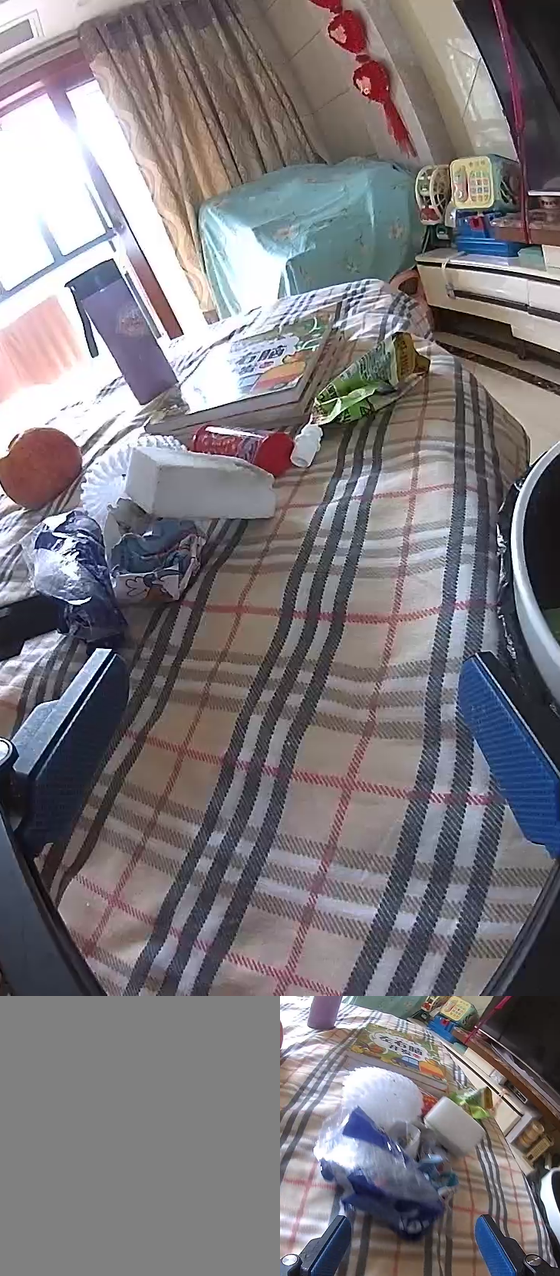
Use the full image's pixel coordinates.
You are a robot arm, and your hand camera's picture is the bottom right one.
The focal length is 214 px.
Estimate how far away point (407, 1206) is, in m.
0.134
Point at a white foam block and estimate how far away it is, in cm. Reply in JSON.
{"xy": [454, 1130], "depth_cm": 17.3}
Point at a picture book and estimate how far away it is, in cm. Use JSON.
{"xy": [400, 1052], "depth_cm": 32.6}
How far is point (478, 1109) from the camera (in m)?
0.297
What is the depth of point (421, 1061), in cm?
33.5
